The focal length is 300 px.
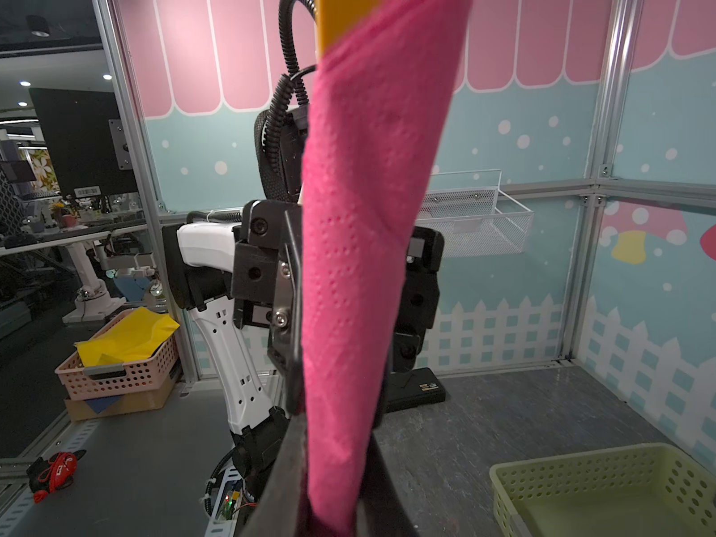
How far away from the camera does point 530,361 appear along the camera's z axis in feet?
2.945

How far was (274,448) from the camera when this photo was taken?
0.455 metres

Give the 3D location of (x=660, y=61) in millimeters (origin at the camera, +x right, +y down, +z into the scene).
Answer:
(573, -371, 614)

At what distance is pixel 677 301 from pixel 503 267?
300 mm

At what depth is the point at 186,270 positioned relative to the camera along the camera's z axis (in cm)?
40.9

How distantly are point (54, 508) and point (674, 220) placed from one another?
122.4 centimetres

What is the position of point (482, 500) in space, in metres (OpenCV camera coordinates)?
(0.197, 0.351, 0.519)

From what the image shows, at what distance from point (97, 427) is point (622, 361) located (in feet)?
3.945

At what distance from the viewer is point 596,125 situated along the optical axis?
0.714 meters

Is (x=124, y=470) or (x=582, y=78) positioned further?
(x=582, y=78)

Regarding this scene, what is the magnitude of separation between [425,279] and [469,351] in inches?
31.13

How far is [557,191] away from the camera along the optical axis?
0.738 metres

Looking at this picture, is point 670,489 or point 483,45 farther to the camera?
point 483,45

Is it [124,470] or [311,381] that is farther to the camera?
[124,470]

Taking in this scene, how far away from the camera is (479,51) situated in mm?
649

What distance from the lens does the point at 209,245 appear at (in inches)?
13.99

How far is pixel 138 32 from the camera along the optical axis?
21.81 inches

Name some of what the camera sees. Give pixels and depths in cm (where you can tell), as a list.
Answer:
- rolled paper napkin [364, 223]
- pale green basket [606, 483]: 51.1 cm
